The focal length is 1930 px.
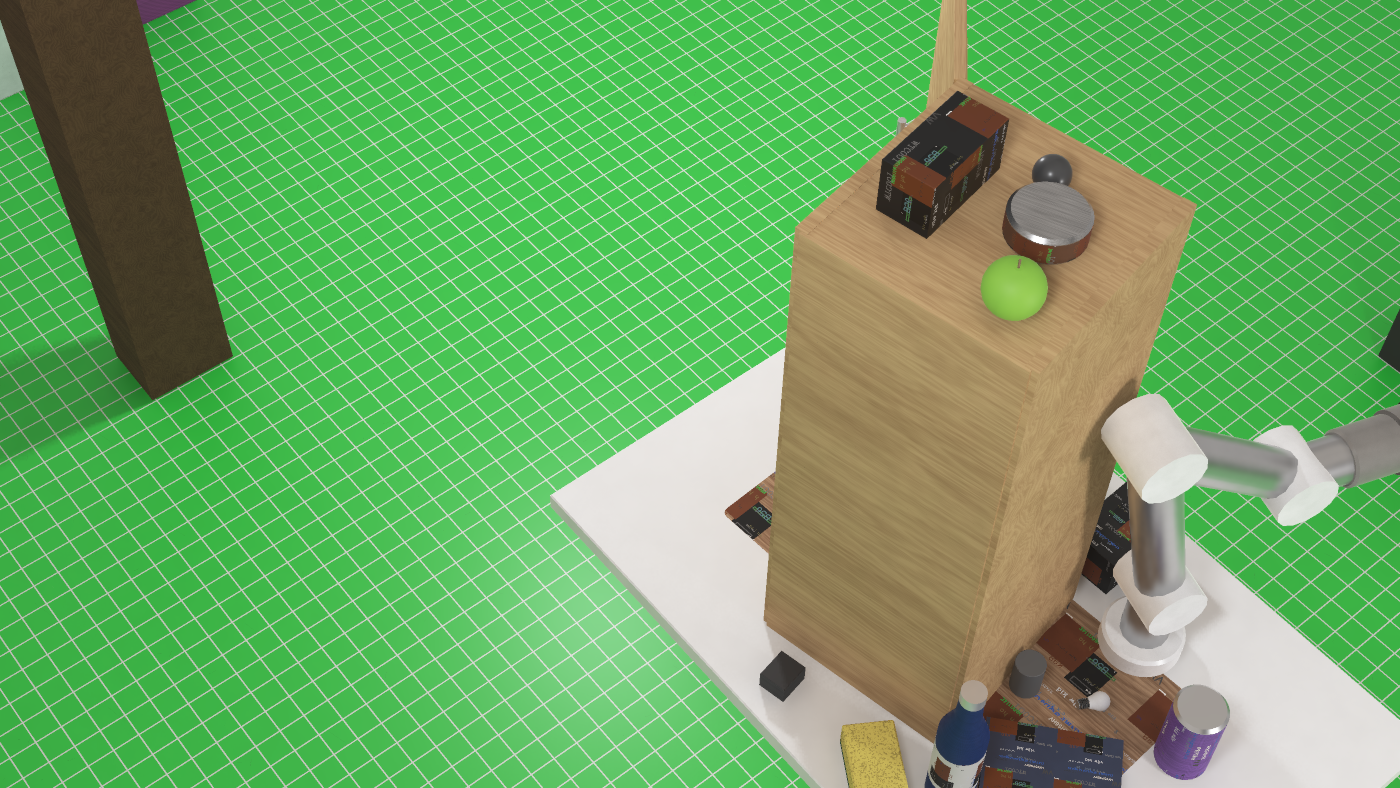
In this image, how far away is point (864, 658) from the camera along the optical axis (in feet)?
7.642

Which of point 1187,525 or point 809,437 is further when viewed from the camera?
point 1187,525

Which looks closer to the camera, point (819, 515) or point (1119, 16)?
point (819, 515)

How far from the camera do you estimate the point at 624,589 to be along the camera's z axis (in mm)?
3272

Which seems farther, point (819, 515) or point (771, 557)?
point (771, 557)

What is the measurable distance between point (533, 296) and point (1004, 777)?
166.5 centimetres

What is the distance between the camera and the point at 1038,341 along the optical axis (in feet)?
5.900

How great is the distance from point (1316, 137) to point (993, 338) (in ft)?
8.032

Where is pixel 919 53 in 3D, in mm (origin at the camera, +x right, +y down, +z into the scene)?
(469, -728, 4122)

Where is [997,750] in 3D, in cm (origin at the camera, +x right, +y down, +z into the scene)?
(35.8, 42.9, 232.2)

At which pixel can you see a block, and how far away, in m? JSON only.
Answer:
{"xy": [782, 676], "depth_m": 2.369}

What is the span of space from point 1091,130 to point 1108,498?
1659 mm

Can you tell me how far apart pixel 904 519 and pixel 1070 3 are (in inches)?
96.34

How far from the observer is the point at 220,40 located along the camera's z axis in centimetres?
411.0

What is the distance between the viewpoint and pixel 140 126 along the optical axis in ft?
10.071

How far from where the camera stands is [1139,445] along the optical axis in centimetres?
203.5

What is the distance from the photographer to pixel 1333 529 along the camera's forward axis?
3373 mm

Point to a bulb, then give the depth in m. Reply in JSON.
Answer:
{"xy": [1094, 702], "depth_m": 2.364}

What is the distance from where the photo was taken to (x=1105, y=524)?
8.111 ft
